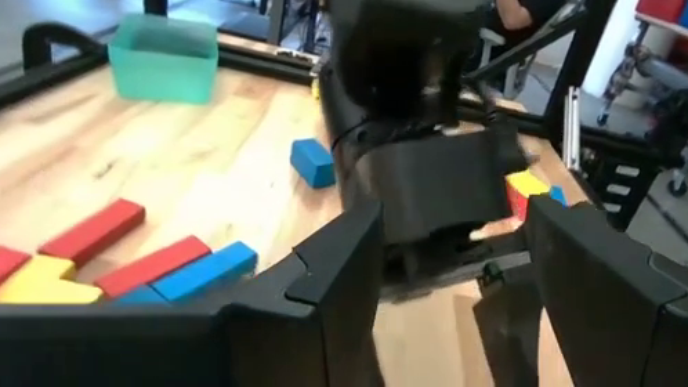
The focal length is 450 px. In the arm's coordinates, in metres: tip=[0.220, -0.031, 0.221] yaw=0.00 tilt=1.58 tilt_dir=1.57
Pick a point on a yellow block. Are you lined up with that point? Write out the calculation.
Yellow block: pixel (37, 285)
Spot straight below the gripper: below the picture
Gap right in the picture ≈ -0.207 m
Gap up in the picture ≈ 0.140 m
Picture right, in the arm's axes = (cos(yaw), sin(yaw)) = (cos(0.00), sin(0.00)) = (1.000, 0.000)
Picture up, in the arm's axes = (-sin(yaw), cos(yaw)) = (0.000, 1.000)
Move = gap right · picture right + gap up · picture up = -0.207 · (1.000, 0.000) + 0.140 · (0.000, 1.000) = (-0.207, 0.140) m
Goal = tip + move = (0.220, -0.031) + (-0.207, 0.140) = (0.013, 0.109) m
Length of the move = √((-0.207)² + 0.140²) = 0.250 m
Lined up (within 0.02 m)? 0.250 ≥ 0.02, so no
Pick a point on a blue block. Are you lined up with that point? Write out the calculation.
Blue block: pixel (212, 271)
Spot straight below the gripper: below the picture
Gap right in the picture ≈ -0.114 m
Gap up in the picture ≈ 0.187 m
Picture right, in the arm's axes = (cos(yaw), sin(yaw)) = (cos(0.00), sin(0.00)) = (1.000, 0.000)
Picture up, in the arm's axes = (-sin(yaw), cos(yaw)) = (0.000, 1.000)
Move = gap right · picture right + gap up · picture up = -0.114 · (1.000, 0.000) + 0.187 · (0.000, 1.000) = (-0.114, 0.187) m
Goal = tip + move = (0.220, -0.031) + (-0.114, 0.187) = (0.106, 0.156) m
Length of the move = √((-0.114)² + 0.187²) = 0.219 m
Lined up (within 0.02 m)? 0.219 ≥ 0.02, so no
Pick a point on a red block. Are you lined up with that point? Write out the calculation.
Red block: pixel (108, 225)
Spot straight below the gripper: below the picture
Gap right in the picture ≈ -0.207 m
Gap up in the picture ≈ 0.212 m
Picture right, in the arm's axes = (cos(yaw), sin(yaw)) = (cos(0.00), sin(0.00)) = (1.000, 0.000)
Picture up, in the arm's axes = (-sin(yaw), cos(yaw)) = (0.000, 1.000)
Move = gap right · picture right + gap up · picture up = -0.207 · (1.000, 0.000) + 0.212 · (0.000, 1.000) = (-0.207, 0.212) m
Goal = tip + move = (0.220, -0.031) + (-0.207, 0.212) = (0.013, 0.181) m
Length of the move = √((-0.207)² + 0.212²) = 0.296 m
Lined up (within 0.02 m)? 0.296 ≥ 0.02, so no
